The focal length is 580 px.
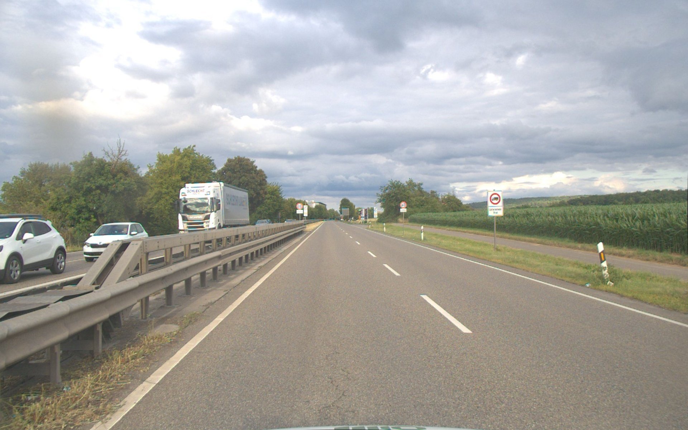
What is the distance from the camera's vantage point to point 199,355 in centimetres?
647

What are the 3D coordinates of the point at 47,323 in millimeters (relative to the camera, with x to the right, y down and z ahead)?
(-2402, 843, 4596)

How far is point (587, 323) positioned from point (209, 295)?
670 centimetres

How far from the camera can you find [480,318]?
897 centimetres

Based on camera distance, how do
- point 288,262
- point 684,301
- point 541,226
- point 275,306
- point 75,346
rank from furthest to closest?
point 541,226, point 288,262, point 684,301, point 275,306, point 75,346

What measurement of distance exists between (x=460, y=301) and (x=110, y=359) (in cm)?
664

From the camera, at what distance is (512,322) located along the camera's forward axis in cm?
856

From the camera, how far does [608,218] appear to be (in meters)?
31.0

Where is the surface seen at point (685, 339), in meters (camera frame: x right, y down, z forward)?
(4.37, 1.59, 7.52)

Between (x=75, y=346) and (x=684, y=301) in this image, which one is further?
(x=684, y=301)

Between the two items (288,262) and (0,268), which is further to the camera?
(288,262)

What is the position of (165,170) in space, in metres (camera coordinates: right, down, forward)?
(-21.24, -4.57, 66.69)

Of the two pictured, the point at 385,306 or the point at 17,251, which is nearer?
the point at 385,306

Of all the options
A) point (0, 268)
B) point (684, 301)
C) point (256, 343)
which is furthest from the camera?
point (0, 268)

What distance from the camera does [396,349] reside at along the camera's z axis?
671 centimetres

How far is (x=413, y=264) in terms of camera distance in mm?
19418

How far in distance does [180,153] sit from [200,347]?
67.6 metres

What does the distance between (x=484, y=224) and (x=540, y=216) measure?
16.1 metres

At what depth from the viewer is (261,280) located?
45.2 ft

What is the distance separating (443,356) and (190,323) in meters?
3.70

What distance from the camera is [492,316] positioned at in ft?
29.8

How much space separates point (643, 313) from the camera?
9.74 metres

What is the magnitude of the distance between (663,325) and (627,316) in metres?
0.80
